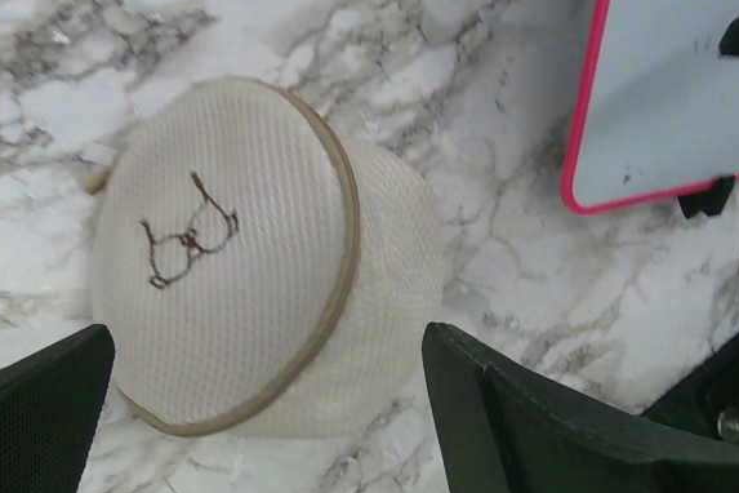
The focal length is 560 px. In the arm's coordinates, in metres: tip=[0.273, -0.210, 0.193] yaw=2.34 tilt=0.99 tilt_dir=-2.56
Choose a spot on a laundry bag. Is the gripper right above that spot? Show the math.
Laundry bag: pixel (267, 265)
Going straight down, the gripper lands at: (214, 328)
Gap right in the picture ≈ 0.019 m
Gap up in the picture ≈ 0.026 m
Picture right, in the arm's axes = (cos(yaw), sin(yaw)) = (cos(2.34), sin(2.34)) = (-0.696, 0.718)
Picture up, in the arm's axes = (-sin(yaw), cos(yaw)) = (-0.718, -0.696)
Move = gap right × picture right + gap up × picture up = 0.019 × (-0.696, 0.718) + 0.026 × (-0.718, -0.696) = (-0.032, -0.004) m
Goal = tip + move = (0.273, -0.210) + (-0.032, -0.004) = (0.241, -0.214) m
Length of the move = √((-0.032)² + (-0.004)²) = 0.032 m
Lined up (within 0.02 m)? 0.032 ≥ 0.02, so no
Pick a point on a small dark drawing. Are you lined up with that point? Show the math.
Small dark drawing: pixel (191, 239)
Going straight down, the gripper lands at: (214, 328)
Gap right in the picture ≈ -0.009 m
Gap up in the picture ≈ 0.039 m
Picture right, in the arm's axes = (cos(yaw), sin(yaw)) = (cos(2.34), sin(2.34)) = (-0.696, 0.718)
Picture up, in the arm's axes = (-sin(yaw), cos(yaw)) = (-0.718, -0.696)
Move = gap right × picture right + gap up × picture up = -0.009 × (-0.696, 0.718) + 0.039 × (-0.718, -0.696) = (-0.022, -0.034) m
Goal = tip + move = (0.273, -0.210) + (-0.022, -0.034) = (0.251, -0.244) m
Length of the move = √((-0.022)² + (-0.034)²) = 0.040 m
Lined up (within 0.02 m)? 0.040 ≥ 0.02, so no
